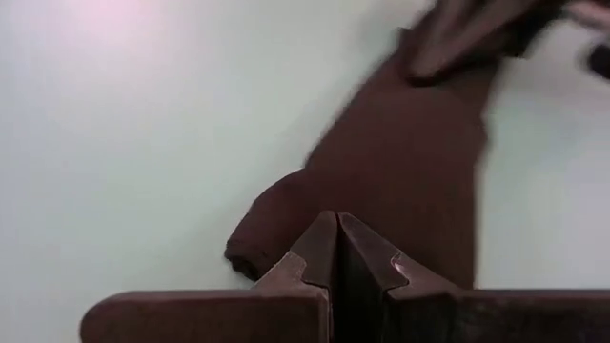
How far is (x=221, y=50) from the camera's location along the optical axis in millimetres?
194

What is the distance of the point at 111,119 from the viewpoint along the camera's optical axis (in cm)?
16.4

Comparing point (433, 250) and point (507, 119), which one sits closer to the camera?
point (433, 250)

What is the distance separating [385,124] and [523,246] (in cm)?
8.8

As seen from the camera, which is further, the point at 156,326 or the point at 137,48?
the point at 137,48

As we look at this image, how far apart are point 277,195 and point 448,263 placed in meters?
0.080

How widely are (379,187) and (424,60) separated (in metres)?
0.086

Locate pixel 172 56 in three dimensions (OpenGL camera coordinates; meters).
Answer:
(-0.084, 0.073, -0.190)

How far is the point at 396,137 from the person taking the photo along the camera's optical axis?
0.159 m

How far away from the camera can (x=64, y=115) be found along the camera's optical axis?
16.4 cm

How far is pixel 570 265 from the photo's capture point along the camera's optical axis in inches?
5.57

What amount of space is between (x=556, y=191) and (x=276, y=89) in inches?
6.37

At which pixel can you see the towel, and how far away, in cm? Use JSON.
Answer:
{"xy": [400, 163], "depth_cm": 15.2}

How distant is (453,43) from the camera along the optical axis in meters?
0.179

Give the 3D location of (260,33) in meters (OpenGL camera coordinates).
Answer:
(-0.031, 0.093, -0.203)

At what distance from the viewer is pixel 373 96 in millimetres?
175

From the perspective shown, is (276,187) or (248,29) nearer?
(276,187)

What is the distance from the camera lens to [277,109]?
0.173 meters
